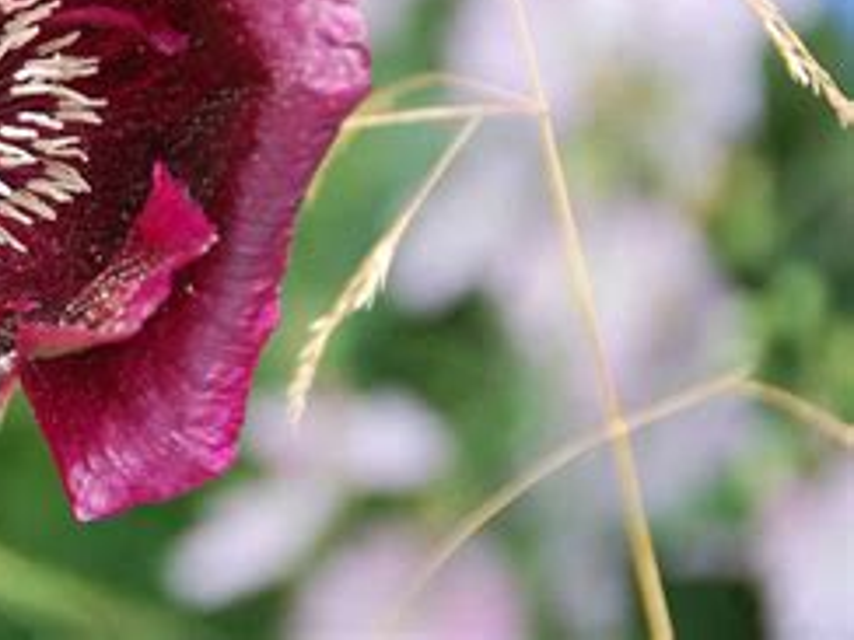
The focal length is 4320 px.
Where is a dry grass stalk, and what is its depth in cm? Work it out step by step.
Position in the image: (369, 274)
Edges: (292, 417), (474, 117)
Span in pixels = √((474 - 292)² + (417 - 117)²) = 351 px
Actual span ≈ 3.4 cm
Depth = focal length × actual span / span in pixels = 4320 × 3.4 / 351 = 41.8 cm
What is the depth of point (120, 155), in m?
0.46
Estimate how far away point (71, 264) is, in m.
0.45
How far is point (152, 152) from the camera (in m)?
0.45
